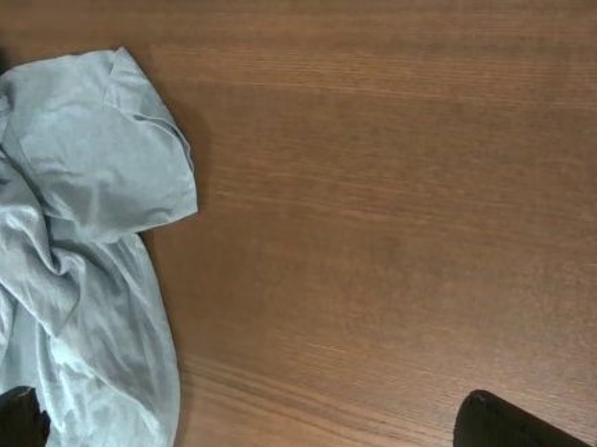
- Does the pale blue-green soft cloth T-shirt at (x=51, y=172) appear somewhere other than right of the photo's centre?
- yes
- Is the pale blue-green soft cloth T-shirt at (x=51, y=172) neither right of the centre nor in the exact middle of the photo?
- yes
